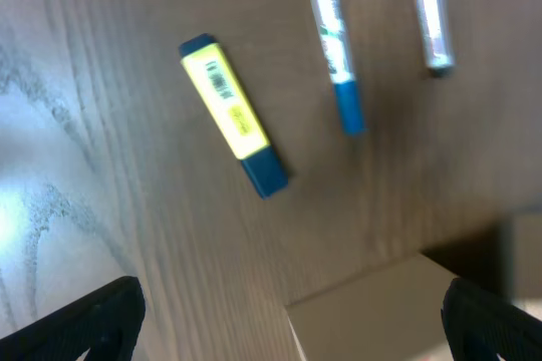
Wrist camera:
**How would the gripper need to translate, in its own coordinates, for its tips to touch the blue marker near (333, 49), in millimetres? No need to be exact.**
Right by 31 millimetres, then up by 54 millimetres, then forward by 179 millimetres

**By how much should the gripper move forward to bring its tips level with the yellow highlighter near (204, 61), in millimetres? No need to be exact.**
151 millimetres

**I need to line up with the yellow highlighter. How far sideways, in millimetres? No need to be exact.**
Left by 55 millimetres

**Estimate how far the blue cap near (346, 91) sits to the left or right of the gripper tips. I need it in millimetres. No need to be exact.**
Right by 42 millimetres

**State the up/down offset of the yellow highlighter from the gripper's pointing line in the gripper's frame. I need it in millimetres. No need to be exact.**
Up by 49 millimetres

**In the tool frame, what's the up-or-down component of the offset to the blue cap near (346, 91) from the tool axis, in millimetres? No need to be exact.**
Up by 26 millimetres

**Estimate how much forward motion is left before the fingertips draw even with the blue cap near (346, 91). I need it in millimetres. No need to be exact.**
173 millimetres

